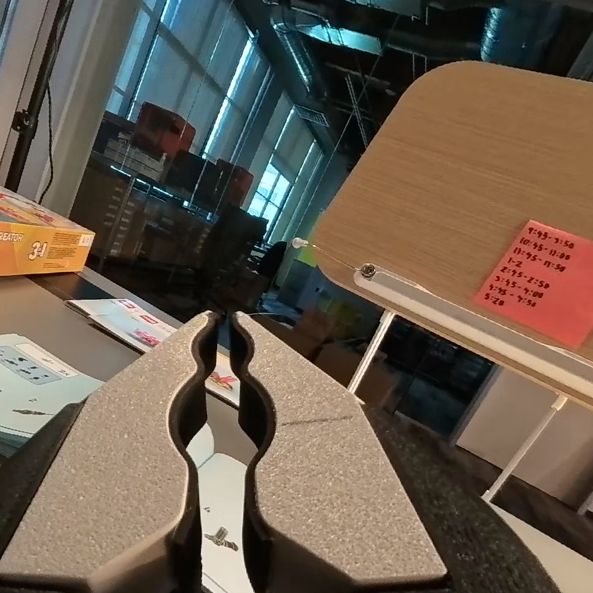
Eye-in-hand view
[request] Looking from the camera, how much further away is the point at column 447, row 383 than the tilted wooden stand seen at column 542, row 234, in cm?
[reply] Approx. 399.8 cm
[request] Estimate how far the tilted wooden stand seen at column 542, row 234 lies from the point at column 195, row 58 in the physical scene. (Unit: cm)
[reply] Approx. 530.4 cm
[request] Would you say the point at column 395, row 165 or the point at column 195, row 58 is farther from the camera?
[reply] The point at column 195, row 58
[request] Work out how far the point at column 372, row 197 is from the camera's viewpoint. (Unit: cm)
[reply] Approx. 46.0 cm
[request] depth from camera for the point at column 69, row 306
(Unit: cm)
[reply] Approx. 47.8 cm
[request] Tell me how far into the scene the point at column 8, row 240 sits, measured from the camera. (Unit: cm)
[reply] Approx. 44.4 cm
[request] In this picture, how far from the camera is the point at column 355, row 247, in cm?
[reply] Approx. 44.5 cm
